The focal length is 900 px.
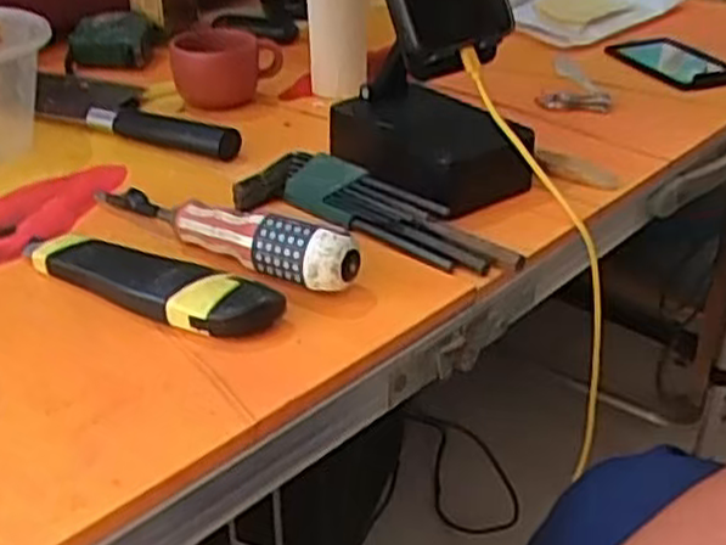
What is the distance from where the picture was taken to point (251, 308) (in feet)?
1.353

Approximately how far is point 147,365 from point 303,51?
0.442 m

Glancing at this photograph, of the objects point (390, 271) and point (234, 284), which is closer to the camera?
point (234, 284)

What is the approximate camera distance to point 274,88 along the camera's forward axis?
71.7 centimetres

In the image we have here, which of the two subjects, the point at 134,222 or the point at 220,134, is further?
the point at 220,134

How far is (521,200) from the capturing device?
543mm

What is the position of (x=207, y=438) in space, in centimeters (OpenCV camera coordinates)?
(-6.2, 6.6, 35.9)

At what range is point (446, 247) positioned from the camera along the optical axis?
1.598ft

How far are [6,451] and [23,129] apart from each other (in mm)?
325

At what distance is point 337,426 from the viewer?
0.422 metres

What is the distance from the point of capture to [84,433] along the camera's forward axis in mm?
358

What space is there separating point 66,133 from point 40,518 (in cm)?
37.3

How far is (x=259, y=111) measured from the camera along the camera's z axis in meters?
0.659

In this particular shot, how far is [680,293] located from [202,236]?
883 mm

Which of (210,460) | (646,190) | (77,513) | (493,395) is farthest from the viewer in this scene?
(493,395)

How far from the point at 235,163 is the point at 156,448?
282 mm

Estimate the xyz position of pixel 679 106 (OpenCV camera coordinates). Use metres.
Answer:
(0.235, -0.123, 0.681)

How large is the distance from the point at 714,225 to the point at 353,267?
0.684 m

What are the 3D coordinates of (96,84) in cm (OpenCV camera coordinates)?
(-21.5, -15.1, 72.1)

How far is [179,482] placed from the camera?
34.3 cm

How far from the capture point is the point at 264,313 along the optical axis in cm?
41.4

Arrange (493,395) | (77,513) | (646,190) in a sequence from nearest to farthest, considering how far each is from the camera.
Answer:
1. (77,513)
2. (646,190)
3. (493,395)

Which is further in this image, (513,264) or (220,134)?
(220,134)
